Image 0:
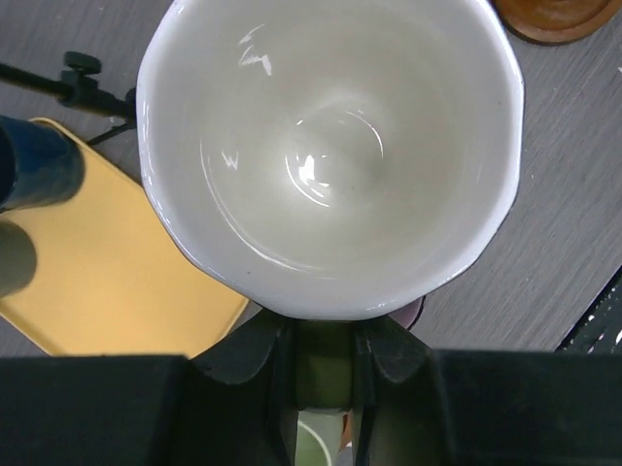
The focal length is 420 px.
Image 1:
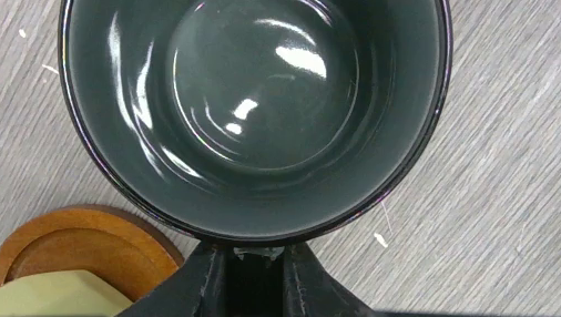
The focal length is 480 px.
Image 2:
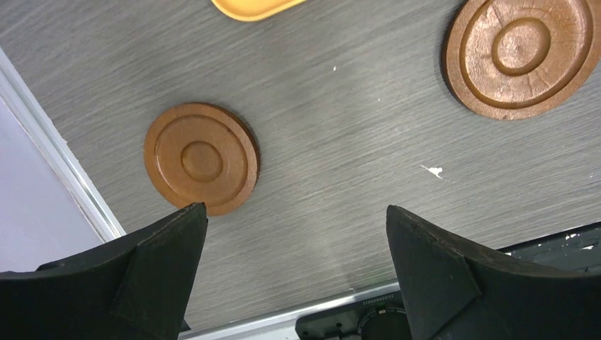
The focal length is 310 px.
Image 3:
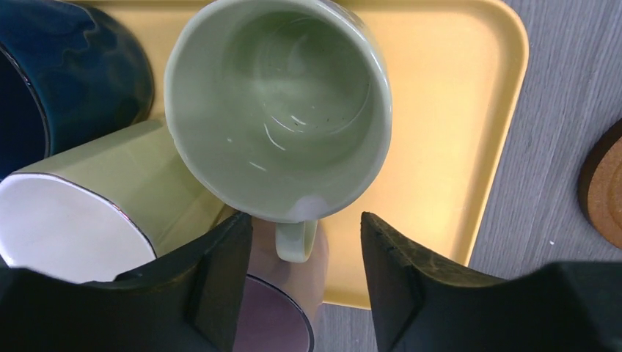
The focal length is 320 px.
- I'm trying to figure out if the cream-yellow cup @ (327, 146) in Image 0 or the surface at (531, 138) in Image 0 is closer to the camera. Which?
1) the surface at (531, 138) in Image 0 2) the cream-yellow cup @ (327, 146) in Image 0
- 2)
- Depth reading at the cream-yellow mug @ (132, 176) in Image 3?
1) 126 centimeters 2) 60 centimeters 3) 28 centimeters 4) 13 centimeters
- 4)
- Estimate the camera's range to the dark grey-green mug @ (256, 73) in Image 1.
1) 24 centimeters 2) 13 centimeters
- 2)
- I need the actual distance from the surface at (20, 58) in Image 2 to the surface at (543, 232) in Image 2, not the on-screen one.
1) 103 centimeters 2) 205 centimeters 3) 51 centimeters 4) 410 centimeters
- 3)
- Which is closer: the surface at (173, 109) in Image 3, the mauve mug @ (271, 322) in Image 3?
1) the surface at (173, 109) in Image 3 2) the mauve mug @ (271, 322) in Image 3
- 1)
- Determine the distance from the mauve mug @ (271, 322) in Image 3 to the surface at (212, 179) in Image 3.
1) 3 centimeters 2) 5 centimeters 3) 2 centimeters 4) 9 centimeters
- 4)
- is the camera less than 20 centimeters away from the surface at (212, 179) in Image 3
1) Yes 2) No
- 1)
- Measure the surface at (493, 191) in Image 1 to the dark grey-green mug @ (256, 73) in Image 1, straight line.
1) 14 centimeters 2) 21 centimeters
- 1)
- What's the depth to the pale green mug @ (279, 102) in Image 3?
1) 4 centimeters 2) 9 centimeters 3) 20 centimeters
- 3)
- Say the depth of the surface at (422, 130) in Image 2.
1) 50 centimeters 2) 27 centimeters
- 2)
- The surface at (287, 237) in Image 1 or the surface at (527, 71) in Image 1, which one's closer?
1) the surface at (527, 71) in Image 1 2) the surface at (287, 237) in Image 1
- 2)
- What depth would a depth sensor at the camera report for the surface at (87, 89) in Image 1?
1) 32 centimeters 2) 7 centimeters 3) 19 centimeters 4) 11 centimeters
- 4)
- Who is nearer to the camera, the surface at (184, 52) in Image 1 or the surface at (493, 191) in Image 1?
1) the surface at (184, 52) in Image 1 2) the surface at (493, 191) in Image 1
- 1)
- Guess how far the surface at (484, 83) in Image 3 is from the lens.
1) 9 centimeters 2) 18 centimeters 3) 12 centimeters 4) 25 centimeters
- 2)
